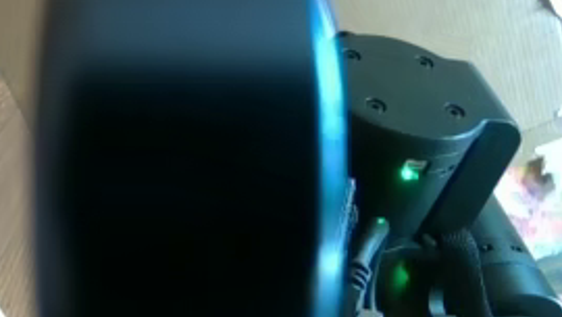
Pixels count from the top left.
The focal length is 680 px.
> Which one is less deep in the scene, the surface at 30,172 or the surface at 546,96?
the surface at 30,172
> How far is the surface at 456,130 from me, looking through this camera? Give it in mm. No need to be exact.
213 mm
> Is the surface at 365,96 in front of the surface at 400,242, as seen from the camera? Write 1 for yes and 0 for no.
1
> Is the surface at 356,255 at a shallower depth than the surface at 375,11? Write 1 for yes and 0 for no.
1
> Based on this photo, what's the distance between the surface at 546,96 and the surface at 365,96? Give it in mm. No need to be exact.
919 mm
